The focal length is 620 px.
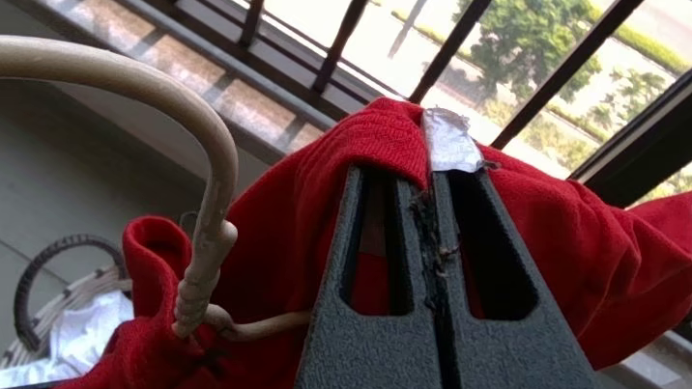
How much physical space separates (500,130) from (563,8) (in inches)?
8.72

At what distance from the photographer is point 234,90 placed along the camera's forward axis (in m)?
0.945

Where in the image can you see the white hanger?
[27, 60]

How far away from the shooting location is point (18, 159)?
1086 millimetres

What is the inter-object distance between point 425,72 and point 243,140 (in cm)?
28.6

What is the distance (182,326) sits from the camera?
0.430 ft

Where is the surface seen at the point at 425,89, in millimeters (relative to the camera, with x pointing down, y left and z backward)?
(-145, -110, -849)

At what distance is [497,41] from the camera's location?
0.790 meters

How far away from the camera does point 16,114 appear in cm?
112.4

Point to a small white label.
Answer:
[451, 139]

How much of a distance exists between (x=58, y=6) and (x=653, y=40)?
82.2 cm

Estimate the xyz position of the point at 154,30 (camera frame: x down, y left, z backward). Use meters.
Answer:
(-0.252, 0.292, -0.951)

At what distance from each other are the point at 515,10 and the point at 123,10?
0.587 metres

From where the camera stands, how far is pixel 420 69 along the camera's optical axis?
883 millimetres

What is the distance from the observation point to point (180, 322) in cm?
13.1

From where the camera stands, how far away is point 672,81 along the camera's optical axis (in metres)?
0.765

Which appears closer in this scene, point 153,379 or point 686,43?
point 153,379

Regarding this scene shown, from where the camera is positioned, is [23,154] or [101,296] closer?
[101,296]

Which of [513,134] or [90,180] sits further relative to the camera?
[90,180]
